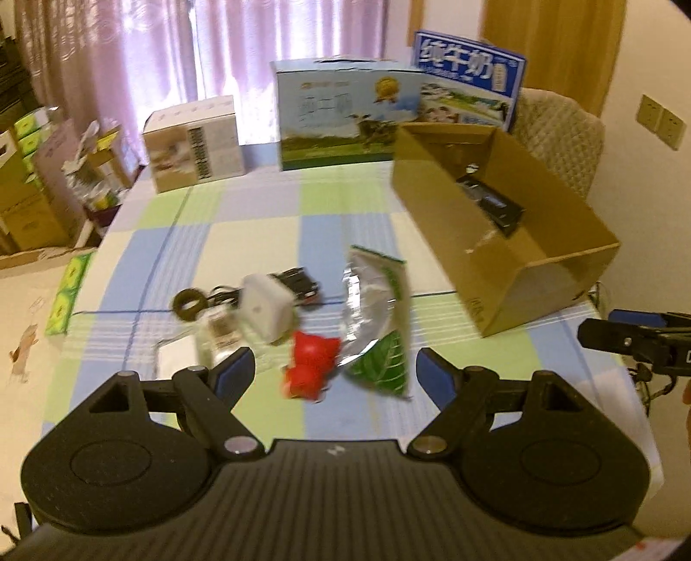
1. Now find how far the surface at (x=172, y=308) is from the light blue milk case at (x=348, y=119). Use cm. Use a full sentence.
The light blue milk case at (x=348, y=119) and the surface at (x=172, y=308) are 44.2 centimeters apart.
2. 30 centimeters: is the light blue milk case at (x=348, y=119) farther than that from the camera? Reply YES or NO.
YES
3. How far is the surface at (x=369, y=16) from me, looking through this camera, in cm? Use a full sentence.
The range from the camera to the surface at (x=369, y=16) is 104.9 centimeters.
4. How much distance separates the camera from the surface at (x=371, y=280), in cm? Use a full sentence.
The distance between the camera and the surface at (x=371, y=280) comes out to 37.6 centimeters.
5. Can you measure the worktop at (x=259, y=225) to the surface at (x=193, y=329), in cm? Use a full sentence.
The distance from the worktop at (x=259, y=225) to the surface at (x=193, y=329) is 20.2 centimeters.
